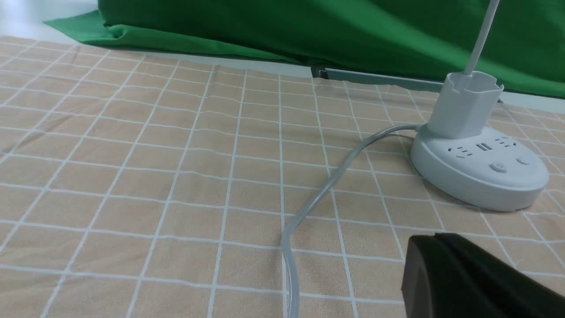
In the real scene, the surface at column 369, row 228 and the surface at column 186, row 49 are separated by 40.6 centimetres, point to point.
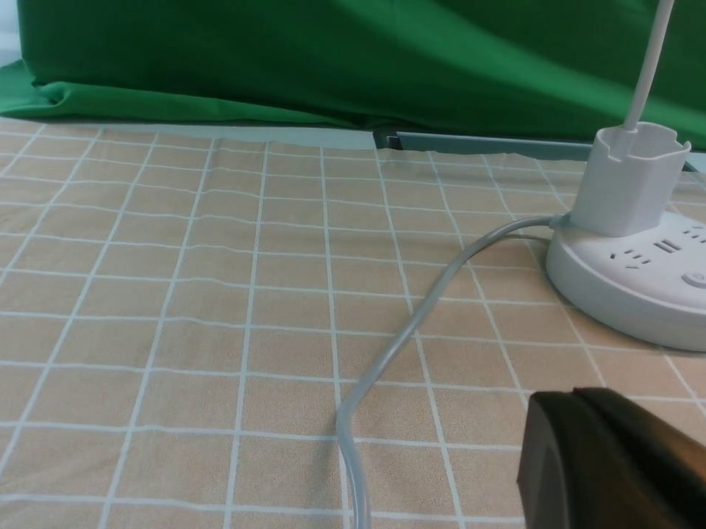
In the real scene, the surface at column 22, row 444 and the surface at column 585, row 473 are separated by 26.5 centimetres, point to point.
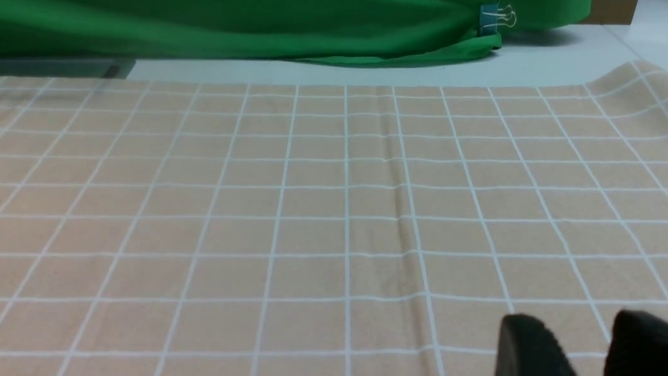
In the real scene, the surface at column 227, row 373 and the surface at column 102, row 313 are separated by 9.4 centimetres, point to point.
